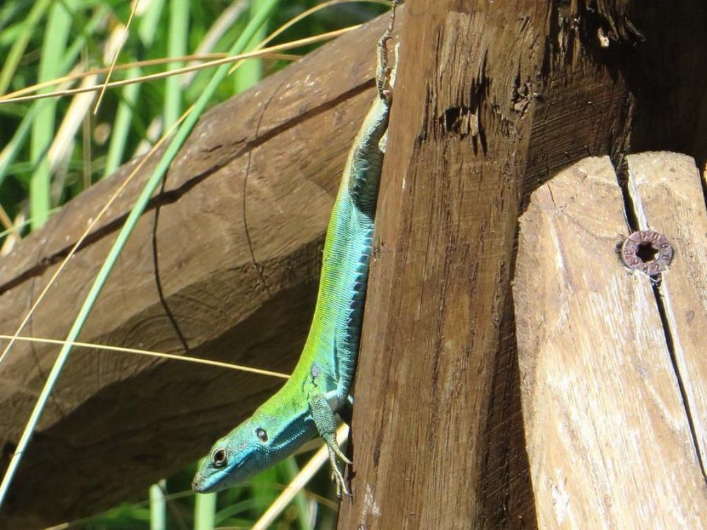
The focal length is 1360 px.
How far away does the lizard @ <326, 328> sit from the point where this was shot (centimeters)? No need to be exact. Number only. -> 26
